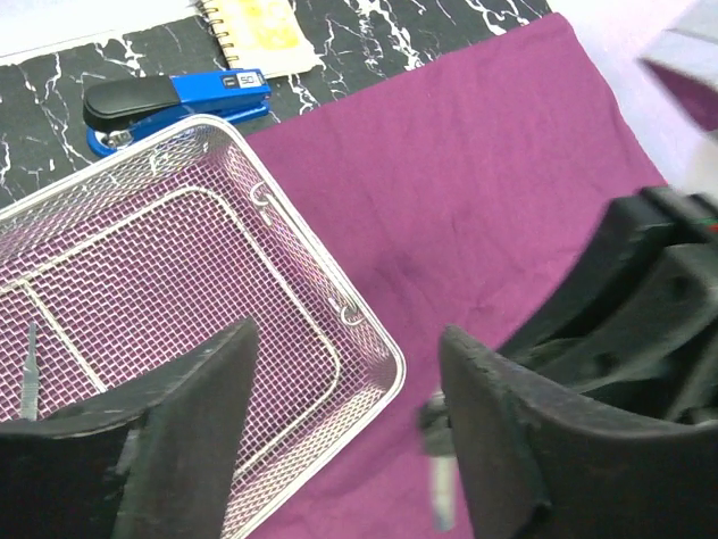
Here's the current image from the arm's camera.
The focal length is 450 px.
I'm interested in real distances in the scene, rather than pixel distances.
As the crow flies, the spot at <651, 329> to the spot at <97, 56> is 43 cm.
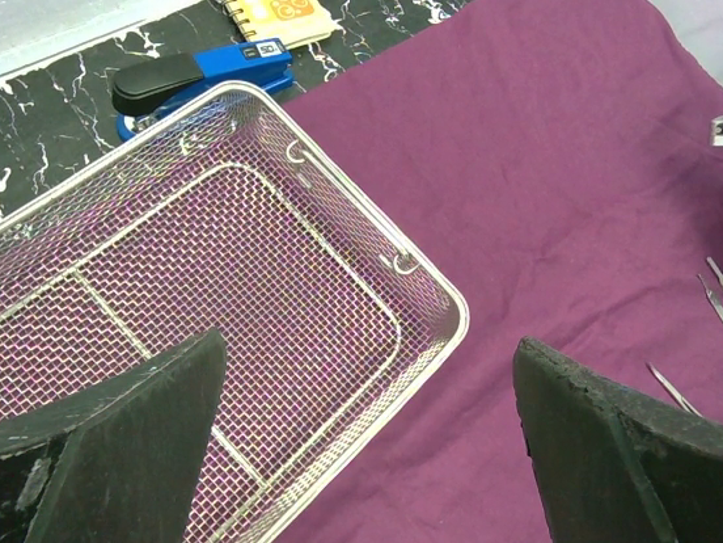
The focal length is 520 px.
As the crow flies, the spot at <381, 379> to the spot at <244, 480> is 12 cm.
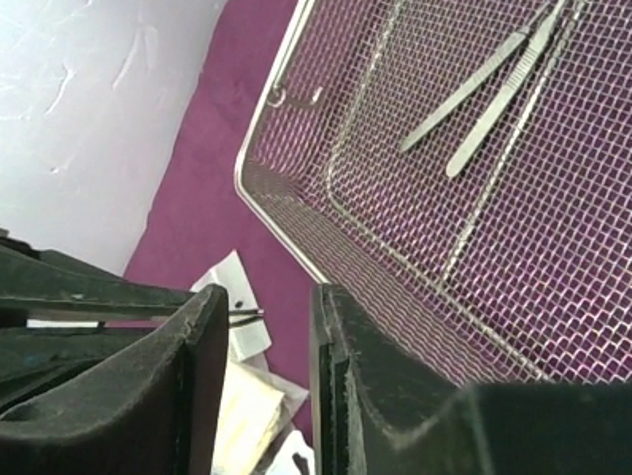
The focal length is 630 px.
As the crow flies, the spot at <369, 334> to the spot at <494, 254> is 25 cm.
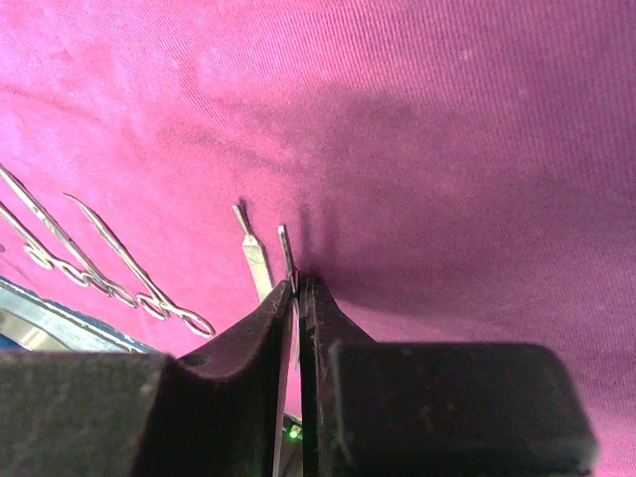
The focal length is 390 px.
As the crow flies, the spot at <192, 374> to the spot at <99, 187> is 15 cm.
